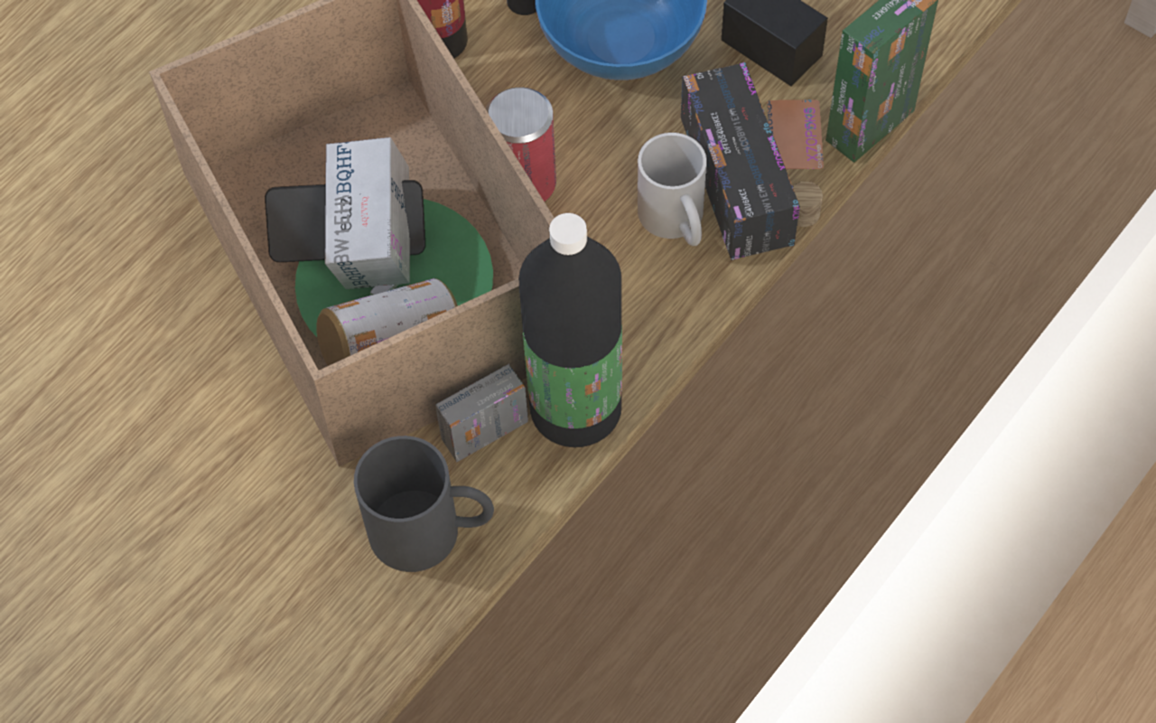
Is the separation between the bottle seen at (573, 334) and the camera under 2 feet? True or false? False
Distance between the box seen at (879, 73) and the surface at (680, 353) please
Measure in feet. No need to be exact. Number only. 1
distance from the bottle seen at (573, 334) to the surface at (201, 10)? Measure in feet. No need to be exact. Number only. 2
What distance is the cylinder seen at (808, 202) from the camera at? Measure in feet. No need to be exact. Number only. 6
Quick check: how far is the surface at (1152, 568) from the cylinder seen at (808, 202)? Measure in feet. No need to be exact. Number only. 4
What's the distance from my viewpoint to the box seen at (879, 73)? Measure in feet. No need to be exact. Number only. 6
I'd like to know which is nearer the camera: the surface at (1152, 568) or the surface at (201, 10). surface at (201, 10)
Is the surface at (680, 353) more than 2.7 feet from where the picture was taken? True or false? True
